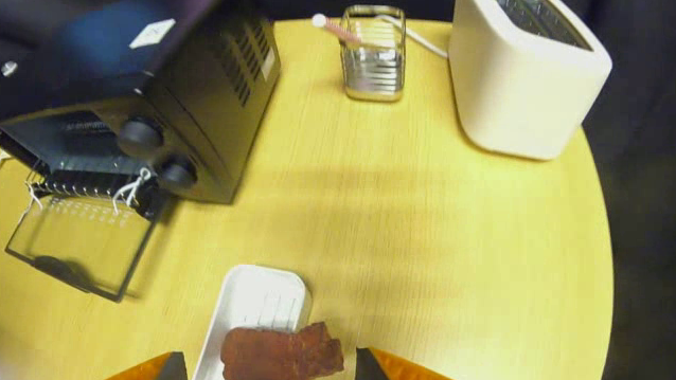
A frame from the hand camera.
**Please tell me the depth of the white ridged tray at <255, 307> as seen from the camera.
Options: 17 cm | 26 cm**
26 cm

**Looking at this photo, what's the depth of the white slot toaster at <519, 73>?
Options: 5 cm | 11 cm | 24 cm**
24 cm

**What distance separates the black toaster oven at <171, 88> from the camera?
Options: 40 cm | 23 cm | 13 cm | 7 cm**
23 cm

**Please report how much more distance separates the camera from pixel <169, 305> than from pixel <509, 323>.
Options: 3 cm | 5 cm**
5 cm

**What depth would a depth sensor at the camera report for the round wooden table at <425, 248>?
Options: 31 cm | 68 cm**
31 cm

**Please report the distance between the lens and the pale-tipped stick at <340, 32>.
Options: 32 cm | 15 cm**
32 cm

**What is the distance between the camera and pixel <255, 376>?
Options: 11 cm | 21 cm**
21 cm

